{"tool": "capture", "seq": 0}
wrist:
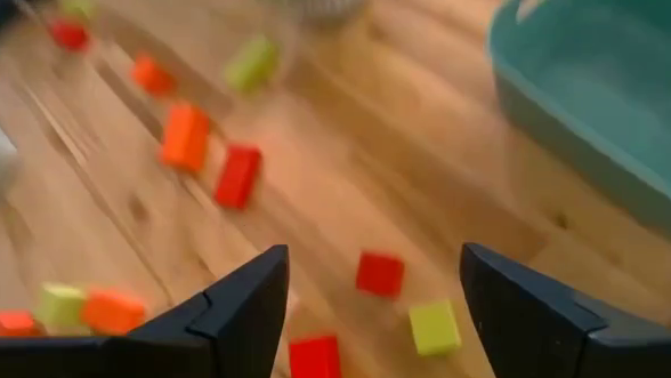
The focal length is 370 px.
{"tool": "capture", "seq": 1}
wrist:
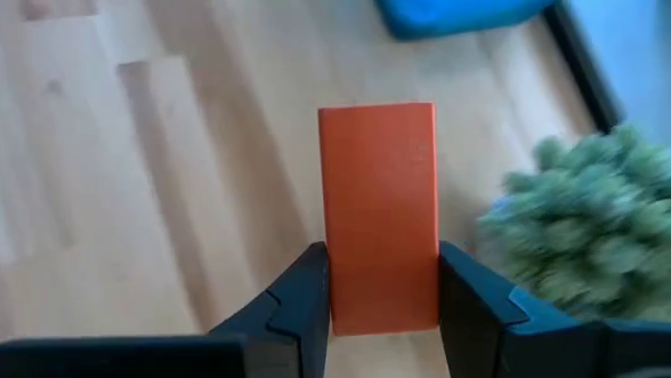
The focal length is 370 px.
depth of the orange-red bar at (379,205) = 9.3 cm
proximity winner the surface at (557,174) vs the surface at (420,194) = the surface at (420,194)
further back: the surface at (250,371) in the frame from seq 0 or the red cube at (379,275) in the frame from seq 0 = the red cube at (379,275) in the frame from seq 0
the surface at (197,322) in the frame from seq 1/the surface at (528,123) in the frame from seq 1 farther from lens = the surface at (528,123) in the frame from seq 1
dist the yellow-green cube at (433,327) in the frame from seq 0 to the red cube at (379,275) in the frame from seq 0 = 5.0 cm
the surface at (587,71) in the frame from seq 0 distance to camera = 28.8 cm
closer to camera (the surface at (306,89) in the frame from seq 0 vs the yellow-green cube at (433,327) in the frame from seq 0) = the yellow-green cube at (433,327) in the frame from seq 0
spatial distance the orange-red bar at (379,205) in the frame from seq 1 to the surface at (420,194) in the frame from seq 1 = 1.1 cm
